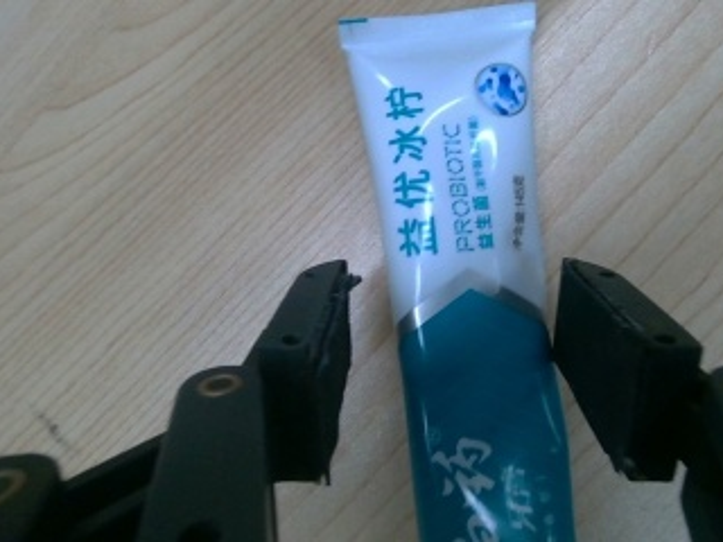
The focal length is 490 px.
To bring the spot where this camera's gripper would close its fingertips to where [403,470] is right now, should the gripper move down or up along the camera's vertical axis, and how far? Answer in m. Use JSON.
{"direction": "down", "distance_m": 0.043}

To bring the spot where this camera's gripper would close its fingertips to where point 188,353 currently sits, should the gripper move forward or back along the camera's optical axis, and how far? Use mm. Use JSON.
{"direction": "forward", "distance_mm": 23}

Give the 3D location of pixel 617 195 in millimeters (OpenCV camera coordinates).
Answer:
(62, -18, 113)

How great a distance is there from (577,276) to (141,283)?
0.112m

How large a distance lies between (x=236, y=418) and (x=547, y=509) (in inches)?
2.84

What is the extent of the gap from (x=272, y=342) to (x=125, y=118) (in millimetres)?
100

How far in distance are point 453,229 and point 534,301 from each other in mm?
24

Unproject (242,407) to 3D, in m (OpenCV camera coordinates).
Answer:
(-0.015, 0.018, 0.064)

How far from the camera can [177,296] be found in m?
0.136

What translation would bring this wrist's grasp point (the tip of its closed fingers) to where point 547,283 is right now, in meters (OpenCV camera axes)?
(0.026, -0.004, 0.004)

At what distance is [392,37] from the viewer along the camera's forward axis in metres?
0.113

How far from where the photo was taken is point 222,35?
0.135 m

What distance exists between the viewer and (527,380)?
101 mm

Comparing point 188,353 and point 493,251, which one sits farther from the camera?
point 188,353

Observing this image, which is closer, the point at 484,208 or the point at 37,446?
the point at 484,208

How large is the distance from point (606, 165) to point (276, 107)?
0.085 meters

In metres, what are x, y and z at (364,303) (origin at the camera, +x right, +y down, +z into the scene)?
(0.001, 0.008, 0.126)

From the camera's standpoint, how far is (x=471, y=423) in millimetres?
99

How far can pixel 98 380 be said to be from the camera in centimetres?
14.1

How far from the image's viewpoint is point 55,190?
14.4 centimetres

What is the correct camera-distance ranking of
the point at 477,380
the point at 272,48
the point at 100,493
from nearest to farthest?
the point at 100,493 < the point at 477,380 < the point at 272,48

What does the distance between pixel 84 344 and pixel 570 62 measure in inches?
5.85

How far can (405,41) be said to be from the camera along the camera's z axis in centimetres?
11.3

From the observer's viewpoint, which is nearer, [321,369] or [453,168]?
[321,369]

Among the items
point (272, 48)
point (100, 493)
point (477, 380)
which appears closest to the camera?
point (100, 493)

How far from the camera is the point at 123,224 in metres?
0.140

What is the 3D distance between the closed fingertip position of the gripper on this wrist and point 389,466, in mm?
45
